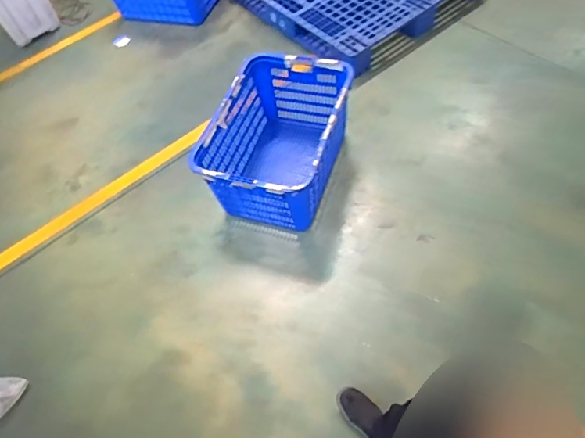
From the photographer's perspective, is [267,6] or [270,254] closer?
[270,254]

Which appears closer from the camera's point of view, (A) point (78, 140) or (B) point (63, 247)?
(B) point (63, 247)

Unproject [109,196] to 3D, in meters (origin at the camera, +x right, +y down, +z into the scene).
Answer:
(-0.849, -0.103, 2.021)

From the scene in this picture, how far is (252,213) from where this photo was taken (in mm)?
1765

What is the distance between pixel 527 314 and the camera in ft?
4.907

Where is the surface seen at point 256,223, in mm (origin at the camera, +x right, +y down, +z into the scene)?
(-149, 18, 1828)

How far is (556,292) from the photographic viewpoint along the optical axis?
1.499 metres

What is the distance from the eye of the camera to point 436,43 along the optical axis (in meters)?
2.229

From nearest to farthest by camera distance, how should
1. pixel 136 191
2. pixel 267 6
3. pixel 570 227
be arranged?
pixel 570 227 → pixel 136 191 → pixel 267 6

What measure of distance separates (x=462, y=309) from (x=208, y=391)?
93.9 centimetres

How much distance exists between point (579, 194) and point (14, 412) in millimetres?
2245

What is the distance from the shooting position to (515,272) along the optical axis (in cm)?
154.6

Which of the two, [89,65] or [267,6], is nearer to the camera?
[89,65]

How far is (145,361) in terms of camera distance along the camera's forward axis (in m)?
1.577

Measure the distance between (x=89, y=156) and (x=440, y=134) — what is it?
1.685 meters

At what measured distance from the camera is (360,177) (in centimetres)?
189.2

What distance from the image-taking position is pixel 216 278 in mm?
1709

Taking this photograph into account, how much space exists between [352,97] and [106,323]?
145.8 cm

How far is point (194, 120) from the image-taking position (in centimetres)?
219.4

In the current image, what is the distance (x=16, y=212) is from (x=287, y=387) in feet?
4.876

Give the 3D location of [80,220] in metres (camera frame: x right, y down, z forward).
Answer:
(-0.955, 0.009, 1.972)

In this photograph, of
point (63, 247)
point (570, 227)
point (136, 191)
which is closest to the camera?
point (570, 227)

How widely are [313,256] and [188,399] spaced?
0.706 meters
